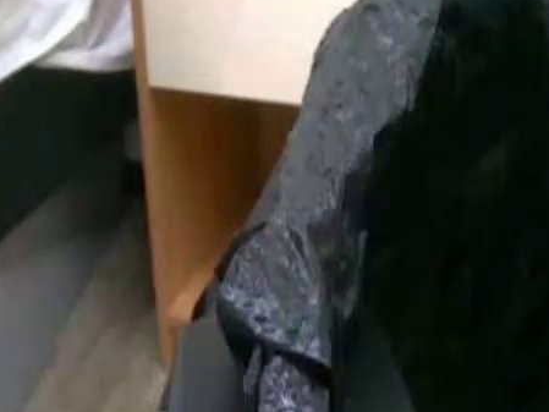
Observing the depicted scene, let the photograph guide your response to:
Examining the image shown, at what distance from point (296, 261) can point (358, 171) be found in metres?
0.02

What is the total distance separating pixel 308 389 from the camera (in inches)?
3.89

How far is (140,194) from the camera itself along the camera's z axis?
1.05 m

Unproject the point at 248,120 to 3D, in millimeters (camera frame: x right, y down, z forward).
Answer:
(-39, -90, 877)

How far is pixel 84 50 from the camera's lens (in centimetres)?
59.9

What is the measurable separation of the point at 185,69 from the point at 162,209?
133 millimetres

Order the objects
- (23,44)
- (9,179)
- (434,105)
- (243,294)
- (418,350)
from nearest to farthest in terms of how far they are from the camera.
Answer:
(243,294) → (434,105) → (418,350) → (23,44) → (9,179)

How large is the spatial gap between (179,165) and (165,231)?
58 mm

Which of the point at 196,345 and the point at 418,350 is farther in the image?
the point at 418,350

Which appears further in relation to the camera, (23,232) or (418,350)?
(23,232)

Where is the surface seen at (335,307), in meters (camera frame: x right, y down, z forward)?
(0.011, 0.014, 0.111)

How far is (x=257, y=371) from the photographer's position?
10.3 cm

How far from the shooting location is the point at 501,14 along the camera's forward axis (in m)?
0.14

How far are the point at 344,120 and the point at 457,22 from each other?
3.4 centimetres

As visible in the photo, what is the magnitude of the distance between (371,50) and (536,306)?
10.3 centimetres

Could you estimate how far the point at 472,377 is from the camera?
0.20m

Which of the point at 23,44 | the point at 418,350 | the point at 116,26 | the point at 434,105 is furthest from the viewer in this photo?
the point at 116,26

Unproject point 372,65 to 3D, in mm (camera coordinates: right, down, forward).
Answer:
(19, -21, 127)

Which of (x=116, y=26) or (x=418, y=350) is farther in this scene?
(x=116, y=26)

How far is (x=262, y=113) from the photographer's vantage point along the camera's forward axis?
911mm

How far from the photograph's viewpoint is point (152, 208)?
0.65 m

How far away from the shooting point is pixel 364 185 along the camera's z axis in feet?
0.38
